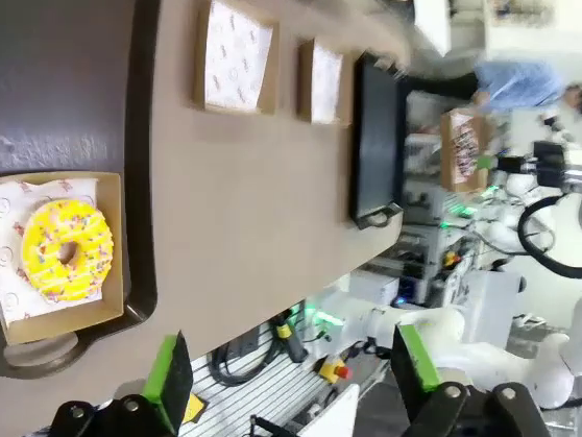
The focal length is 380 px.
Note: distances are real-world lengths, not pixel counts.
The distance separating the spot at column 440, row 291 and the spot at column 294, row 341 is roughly 2.2 m.
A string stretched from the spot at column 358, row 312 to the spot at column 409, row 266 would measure 1.8 m.
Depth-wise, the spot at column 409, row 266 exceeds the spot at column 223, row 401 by 1.9 m.
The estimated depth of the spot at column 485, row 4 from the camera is 2.8 m.
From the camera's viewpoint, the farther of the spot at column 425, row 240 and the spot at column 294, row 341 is the spot at column 425, row 240.
